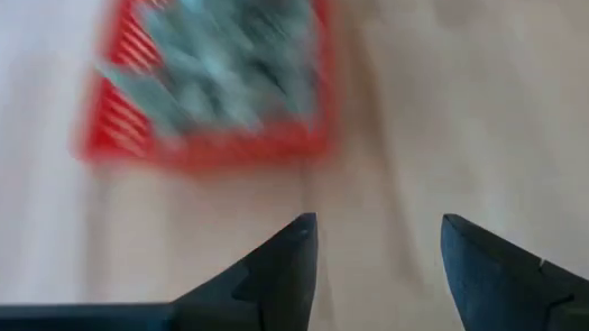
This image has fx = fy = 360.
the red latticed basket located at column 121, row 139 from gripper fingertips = 13.3 cm
